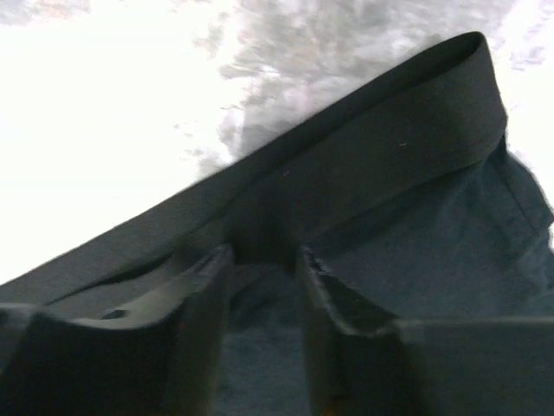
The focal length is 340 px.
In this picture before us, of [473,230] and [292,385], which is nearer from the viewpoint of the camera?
[473,230]

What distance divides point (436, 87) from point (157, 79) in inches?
4.04

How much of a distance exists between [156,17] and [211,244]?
8.5 cm

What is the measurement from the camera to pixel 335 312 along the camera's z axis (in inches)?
2.99

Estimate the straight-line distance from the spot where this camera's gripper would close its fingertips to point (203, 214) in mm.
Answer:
30

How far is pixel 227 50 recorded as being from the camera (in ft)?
0.387

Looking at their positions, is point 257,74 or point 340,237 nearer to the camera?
point 257,74

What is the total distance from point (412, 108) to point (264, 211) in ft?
0.231

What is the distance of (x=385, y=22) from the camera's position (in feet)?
0.393

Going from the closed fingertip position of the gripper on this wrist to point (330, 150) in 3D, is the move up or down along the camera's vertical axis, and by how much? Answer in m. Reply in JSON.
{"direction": "up", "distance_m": 0.041}

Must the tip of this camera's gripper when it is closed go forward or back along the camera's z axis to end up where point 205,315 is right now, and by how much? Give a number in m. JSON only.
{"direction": "back", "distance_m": 0.051}

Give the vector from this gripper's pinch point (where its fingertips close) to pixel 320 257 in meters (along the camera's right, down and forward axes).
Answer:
(0.026, 0.004, 0.002)

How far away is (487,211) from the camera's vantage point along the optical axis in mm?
157

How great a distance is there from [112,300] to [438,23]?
16.8cm

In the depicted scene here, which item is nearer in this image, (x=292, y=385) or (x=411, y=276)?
(x=411, y=276)

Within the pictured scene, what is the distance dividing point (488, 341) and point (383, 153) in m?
0.111

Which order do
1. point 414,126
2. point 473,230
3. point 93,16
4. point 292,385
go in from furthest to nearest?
point 292,385 > point 473,230 > point 414,126 > point 93,16

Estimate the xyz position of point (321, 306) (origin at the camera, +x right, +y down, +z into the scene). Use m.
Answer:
(0.011, 0.023, 0.081)

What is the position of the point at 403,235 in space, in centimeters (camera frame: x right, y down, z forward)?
(5.8, 1.1, 15.2)

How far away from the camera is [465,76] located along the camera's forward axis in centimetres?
12.7

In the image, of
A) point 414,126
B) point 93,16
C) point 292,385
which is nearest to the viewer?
point 93,16

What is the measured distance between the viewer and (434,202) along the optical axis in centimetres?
14.7

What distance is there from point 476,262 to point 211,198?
0.134m

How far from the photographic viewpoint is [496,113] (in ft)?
0.448

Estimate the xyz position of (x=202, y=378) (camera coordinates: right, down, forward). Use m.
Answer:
(-0.021, 0.049, 0.098)

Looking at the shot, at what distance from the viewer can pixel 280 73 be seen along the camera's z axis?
0.123 metres

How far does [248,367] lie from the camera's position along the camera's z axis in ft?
0.575
